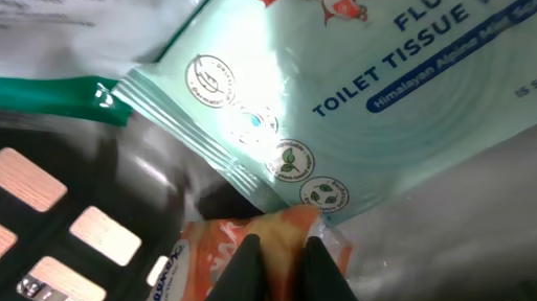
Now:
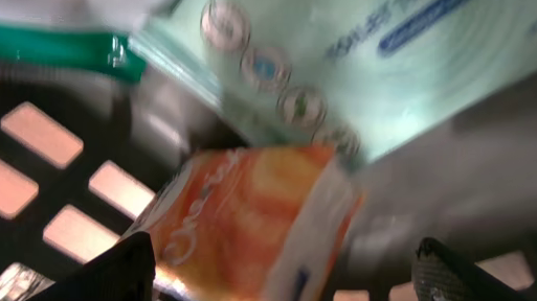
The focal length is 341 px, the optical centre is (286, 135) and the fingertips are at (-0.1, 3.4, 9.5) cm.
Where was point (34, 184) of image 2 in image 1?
[12, 234]
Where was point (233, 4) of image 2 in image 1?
[219, 59]
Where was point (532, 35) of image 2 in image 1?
[520, 97]
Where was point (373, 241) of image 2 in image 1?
[363, 285]
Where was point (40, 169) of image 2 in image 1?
[19, 216]
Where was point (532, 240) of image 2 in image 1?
[526, 293]
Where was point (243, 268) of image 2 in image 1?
out of view
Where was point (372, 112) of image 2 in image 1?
[360, 168]
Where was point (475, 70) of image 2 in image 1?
[466, 129]
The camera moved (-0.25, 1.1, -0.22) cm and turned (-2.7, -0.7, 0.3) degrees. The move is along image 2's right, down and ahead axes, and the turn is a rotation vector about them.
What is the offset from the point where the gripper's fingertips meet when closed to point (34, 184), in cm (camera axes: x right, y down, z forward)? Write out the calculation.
Same point in image 1: (12, 234)
Lens distortion: small
Without the rotation = (12, 234) rotated by (2.7, 0.7, -0.3) degrees = (23, 217)
Disparity in y = 217 - 184 = 33 px
Pixels from centre = 217 - 135 = 82 px
Depth = (focal length * move down - pixels from centre * move ahead) / disparity = (341 * 1.1 - 82 * (-0.22)) / 33 = (375.1 - (-18.04)) / 33 = 393.14 / 33 = 11.9 cm
Right of the camera = (x - centre x) * depth / focal length = (34 - 286) * 11.9 / 341 = -8.8 cm
Down from the camera = (y - centre y) * depth / focal length = (184 - 135) * 11.9 / 341 = 1.7 cm
Offset = (right, down, depth) - fingertips = (-8.8, 1.7, 11.9) - (-0.1, 3.4, 9.5) = (-8.7, -1.7, 2.4) cm
Between the fingers? no
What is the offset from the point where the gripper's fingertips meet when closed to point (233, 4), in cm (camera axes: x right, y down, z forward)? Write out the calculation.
Same point in image 1: (219, 59)
Lens distortion: small
Without the rotation = (219, 59) rotated by (2.7, 0.7, -0.3) degrees = (222, 42)
Disparity in y = 42 - 4 = 38 px
Pixels from centre = 42 - 135 = -93 px
Depth = (focal length * move down - pixels from centre * move ahead) / disparity = (341 * 1.1 - (-93) * (-0.22)) / 38 = (375.1 - 20.46) / 38 = 354.64 / 38 = 9.3 cm
Right of the camera = (x - centre x) * depth / focal length = (233 - 286) * 9.3 / 341 = -1.4 cm
Down from the camera = (y - centre y) * depth / focal length = (4 - 135) * 9.3 / 341 = -3.6 cm
Offset = (right, down, depth) - fingertips = (-1.4, -3.6, 9.3) - (-0.1, 3.4, 9.5) = (-1.3, -7.0, -0.2) cm
Between the fingers? no
